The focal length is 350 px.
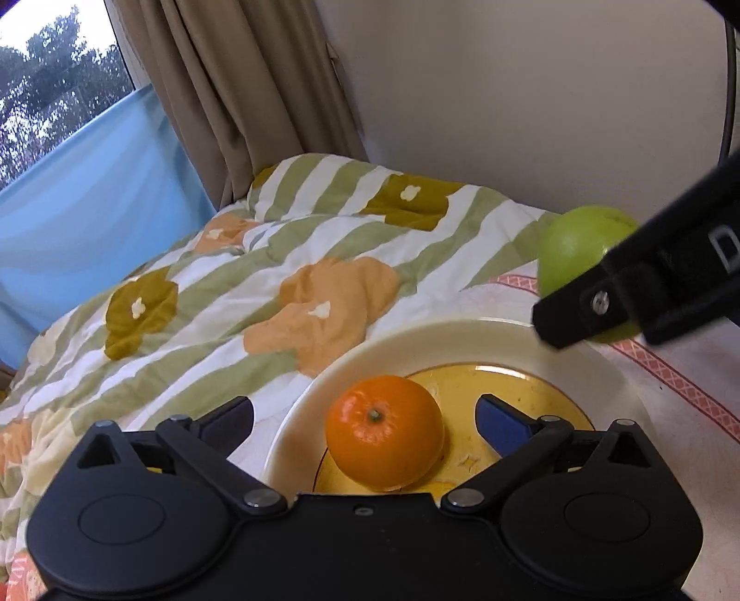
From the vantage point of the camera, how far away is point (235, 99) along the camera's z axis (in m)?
0.83

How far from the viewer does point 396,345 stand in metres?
0.21

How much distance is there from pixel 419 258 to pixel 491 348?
42.7 centimetres

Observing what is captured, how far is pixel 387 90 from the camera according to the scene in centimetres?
96.4

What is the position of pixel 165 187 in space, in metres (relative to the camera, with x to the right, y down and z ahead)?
(-0.752, -0.504, 1.077)

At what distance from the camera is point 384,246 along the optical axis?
64.1 cm

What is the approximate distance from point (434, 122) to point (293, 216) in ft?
1.71

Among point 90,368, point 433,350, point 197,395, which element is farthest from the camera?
point 90,368

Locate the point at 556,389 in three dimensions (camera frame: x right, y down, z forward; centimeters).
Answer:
(11.3, 4.1, 17.8)

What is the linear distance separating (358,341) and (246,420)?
39.5 centimetres

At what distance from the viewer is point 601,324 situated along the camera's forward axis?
7.6 centimetres

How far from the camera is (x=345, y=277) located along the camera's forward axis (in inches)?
23.80

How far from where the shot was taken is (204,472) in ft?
0.22

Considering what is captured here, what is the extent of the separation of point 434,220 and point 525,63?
46.5 cm

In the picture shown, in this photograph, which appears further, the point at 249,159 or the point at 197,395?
the point at 249,159

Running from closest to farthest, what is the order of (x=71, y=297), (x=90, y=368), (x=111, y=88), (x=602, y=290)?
(x=602, y=290) < (x=90, y=368) < (x=111, y=88) < (x=71, y=297)

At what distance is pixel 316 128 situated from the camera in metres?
1.14

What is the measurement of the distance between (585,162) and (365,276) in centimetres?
59.1

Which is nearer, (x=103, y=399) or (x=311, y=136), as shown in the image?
(x=103, y=399)

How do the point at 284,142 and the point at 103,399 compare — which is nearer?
the point at 103,399

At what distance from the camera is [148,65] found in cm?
68.2

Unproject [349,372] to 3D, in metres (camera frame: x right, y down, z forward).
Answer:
(-0.009, 0.031, 0.203)

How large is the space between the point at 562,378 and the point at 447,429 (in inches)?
2.94
